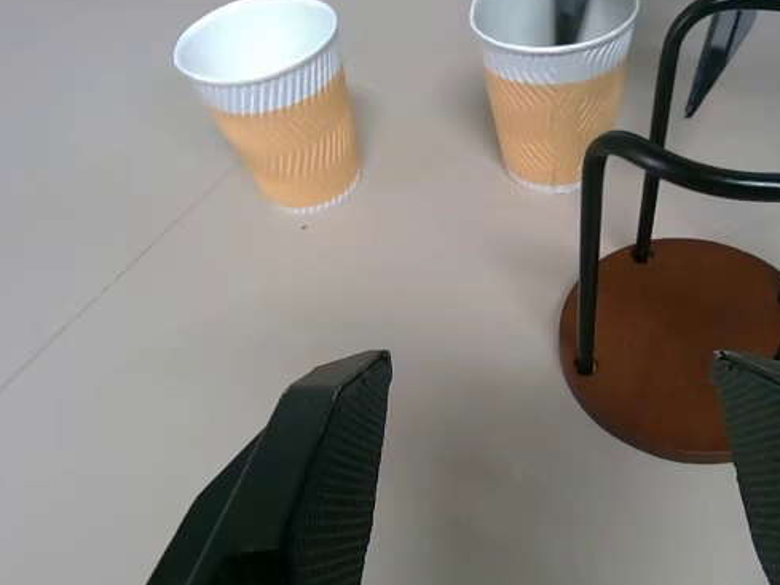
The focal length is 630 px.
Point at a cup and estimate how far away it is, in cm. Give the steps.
Position in the image: (262, 59)
Edges: (228, 138), (341, 61)
Size in the image = √((341 - 228)² + (138 - 61)²) = 137 px
Real size ≈ 6.4 cm
Depth = focal length · real size / size in the image = 630 · 6.4 / 137 = 29.4 cm
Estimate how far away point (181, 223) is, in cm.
34.8
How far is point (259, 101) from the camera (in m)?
0.28
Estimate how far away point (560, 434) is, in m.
0.25
